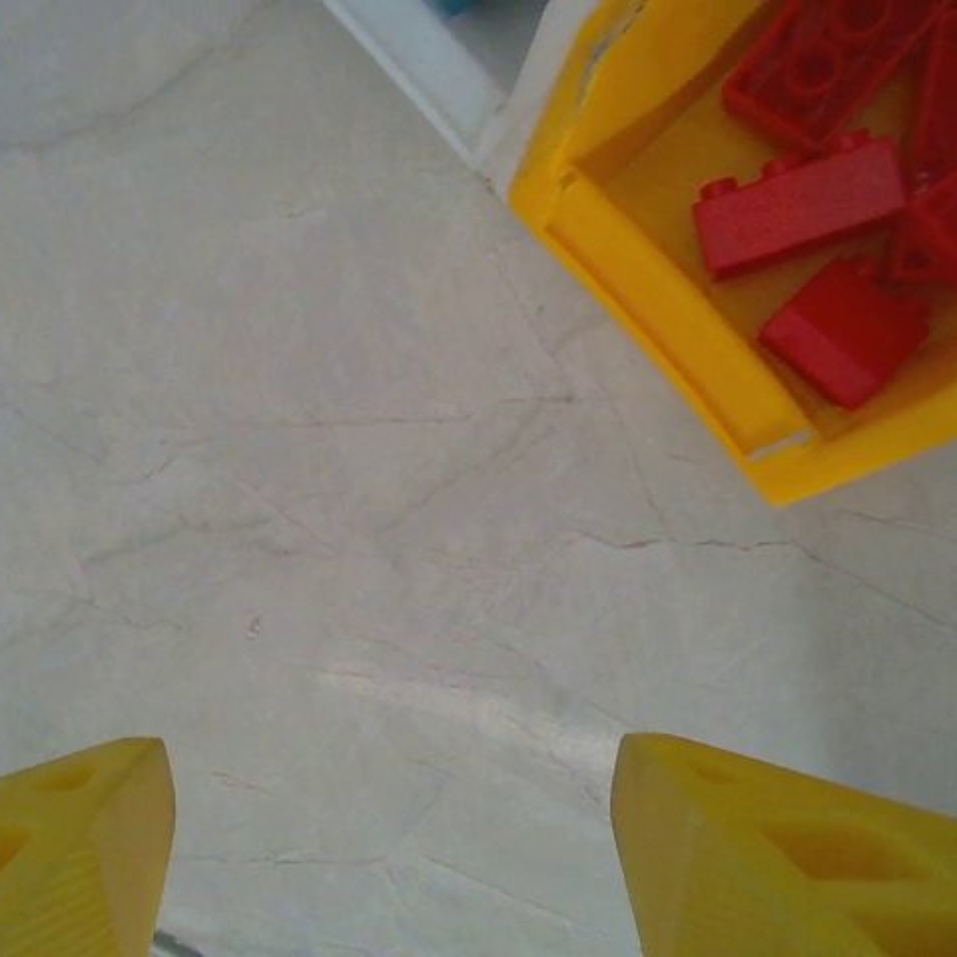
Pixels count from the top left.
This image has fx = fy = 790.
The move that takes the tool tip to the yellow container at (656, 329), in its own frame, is 7.5 cm to the right, 1.5 cm up and 14.4 cm forward.
